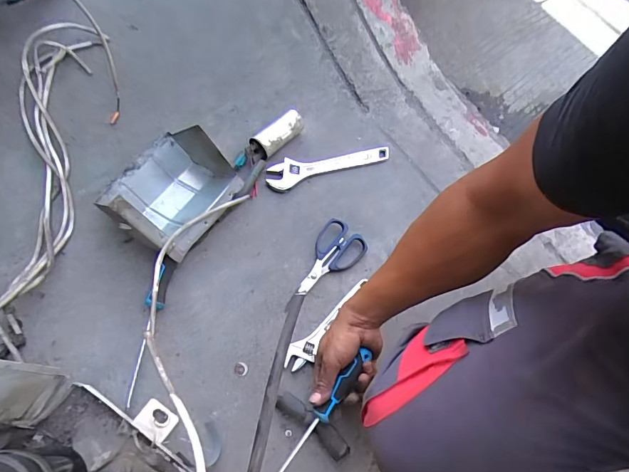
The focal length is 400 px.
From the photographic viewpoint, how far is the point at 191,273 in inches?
25.33

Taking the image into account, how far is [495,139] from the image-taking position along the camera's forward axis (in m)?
0.901

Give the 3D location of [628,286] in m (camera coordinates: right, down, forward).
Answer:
(0.284, 0.046, 0.371)

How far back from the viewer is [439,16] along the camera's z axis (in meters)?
1.112

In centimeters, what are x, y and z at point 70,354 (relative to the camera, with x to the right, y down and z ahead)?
(-35.7, 17.3, 57.8)

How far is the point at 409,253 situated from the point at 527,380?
0.573 feet

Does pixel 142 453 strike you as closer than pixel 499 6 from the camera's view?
Yes

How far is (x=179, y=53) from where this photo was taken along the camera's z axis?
0.761 meters

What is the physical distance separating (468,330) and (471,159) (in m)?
0.531

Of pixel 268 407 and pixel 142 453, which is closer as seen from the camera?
pixel 268 407

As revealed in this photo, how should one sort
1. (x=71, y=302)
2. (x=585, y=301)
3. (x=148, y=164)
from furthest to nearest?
(x=148, y=164), (x=71, y=302), (x=585, y=301)

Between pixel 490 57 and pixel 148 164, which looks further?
pixel 490 57

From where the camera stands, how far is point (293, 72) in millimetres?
801

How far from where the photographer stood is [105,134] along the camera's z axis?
69.4 centimetres

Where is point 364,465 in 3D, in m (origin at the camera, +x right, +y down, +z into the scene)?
(0.071, 0.329, 0.573)

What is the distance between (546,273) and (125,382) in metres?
0.565

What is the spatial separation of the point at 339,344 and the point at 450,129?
0.561m

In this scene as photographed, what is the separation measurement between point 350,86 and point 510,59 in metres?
0.528

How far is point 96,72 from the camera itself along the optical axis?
27.79 inches

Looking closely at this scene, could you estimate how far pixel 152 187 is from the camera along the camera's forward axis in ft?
2.222

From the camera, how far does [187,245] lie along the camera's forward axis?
0.614 metres

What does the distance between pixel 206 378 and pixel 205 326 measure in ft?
0.251

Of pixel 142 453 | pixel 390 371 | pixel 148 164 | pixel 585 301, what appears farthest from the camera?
pixel 148 164
